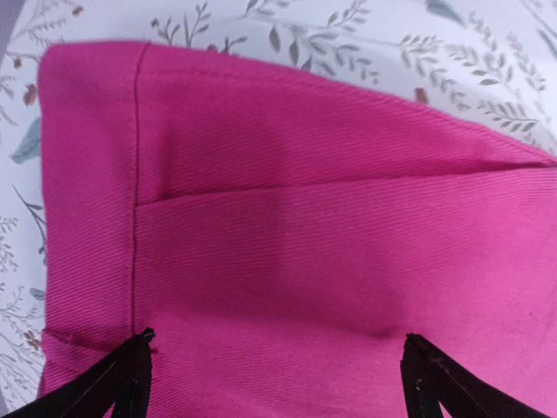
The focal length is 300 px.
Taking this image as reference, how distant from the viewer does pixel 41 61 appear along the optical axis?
10.1 cm

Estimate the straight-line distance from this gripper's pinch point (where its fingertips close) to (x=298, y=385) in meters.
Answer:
0.03

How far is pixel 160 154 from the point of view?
0.10m

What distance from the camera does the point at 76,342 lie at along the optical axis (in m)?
0.10

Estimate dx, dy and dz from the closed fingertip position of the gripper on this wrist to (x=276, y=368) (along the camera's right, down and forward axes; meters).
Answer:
(0.000, 0.013, 0.011)

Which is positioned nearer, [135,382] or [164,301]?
[135,382]

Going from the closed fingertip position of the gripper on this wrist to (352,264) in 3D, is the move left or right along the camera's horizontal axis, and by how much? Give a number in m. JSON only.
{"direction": "right", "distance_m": 0.027}

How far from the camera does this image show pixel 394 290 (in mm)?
105

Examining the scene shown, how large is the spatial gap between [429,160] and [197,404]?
0.14 meters

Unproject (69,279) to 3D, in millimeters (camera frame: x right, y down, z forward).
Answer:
(-88, 32, 102)

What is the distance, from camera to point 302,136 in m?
0.10

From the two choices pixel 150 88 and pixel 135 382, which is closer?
pixel 135 382

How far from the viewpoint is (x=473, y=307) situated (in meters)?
0.11

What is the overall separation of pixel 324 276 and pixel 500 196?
8.4cm

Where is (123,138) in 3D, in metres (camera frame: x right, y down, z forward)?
(-0.060, -0.026, 0.103)

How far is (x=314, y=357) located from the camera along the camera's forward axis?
0.346 feet

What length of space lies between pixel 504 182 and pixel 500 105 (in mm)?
37

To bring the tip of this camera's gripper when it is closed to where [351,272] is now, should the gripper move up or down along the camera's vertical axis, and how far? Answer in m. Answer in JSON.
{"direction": "up", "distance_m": 0.027}

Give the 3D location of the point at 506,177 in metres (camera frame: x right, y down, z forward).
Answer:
(0.100, -0.012, 0.101)

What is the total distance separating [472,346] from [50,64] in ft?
0.78

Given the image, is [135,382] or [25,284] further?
[25,284]

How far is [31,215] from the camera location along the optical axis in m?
0.11

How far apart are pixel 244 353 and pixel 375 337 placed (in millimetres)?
52

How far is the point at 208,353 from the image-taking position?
10.4 cm

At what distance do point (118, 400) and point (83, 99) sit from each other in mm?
117
